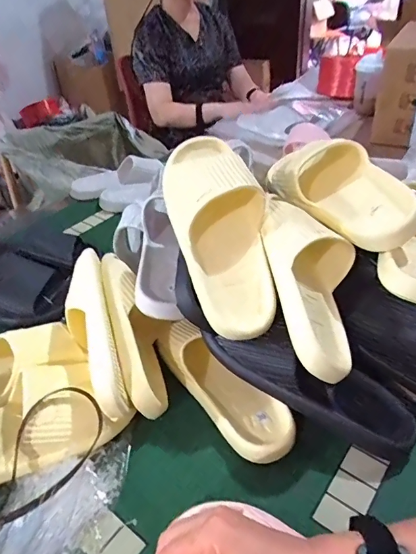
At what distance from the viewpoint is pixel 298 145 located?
91.5 centimetres

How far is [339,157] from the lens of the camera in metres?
0.512

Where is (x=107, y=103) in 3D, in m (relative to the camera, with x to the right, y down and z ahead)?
(-0.603, -1.041, 2.492)

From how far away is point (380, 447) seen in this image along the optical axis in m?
0.424

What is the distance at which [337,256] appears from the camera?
48.8cm

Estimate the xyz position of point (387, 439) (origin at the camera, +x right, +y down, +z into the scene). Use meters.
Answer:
(0.182, 0.165, 0.421)

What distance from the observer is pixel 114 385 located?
433mm

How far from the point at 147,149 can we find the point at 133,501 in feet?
3.730

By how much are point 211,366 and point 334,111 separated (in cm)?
94.6

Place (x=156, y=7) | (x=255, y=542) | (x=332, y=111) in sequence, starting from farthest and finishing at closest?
1. (x=156, y=7)
2. (x=332, y=111)
3. (x=255, y=542)

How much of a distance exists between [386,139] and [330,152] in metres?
0.700

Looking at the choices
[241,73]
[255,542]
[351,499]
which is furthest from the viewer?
[241,73]

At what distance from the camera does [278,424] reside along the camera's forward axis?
45.6 centimetres

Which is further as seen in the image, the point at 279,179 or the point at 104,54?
the point at 104,54

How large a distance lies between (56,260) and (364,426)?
53.2 cm

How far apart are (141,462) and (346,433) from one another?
0.222 metres

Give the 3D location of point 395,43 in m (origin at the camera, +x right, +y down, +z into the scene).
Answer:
(0.510, -0.636, 1.131)

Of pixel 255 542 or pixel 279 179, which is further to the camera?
pixel 279 179

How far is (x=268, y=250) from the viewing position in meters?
0.464

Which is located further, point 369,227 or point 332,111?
point 332,111

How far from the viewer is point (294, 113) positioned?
1.192m

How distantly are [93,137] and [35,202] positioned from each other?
30.0 centimetres

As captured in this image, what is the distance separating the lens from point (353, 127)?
120.4 cm
